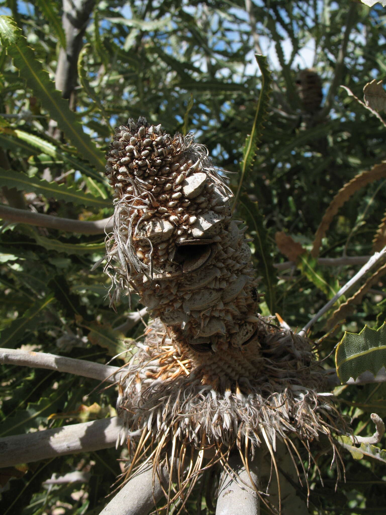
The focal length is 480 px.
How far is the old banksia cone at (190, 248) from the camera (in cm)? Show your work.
Edges: (159, 124), (193, 350)
Physical size ~ 9.0 cm
Size in the image = sqrt((193 - 159)**2 + (350 - 124)**2) = 229 px
Depth = focal length * physical size / size in the image = 480 * 9.0 / 229 = 18.9 cm
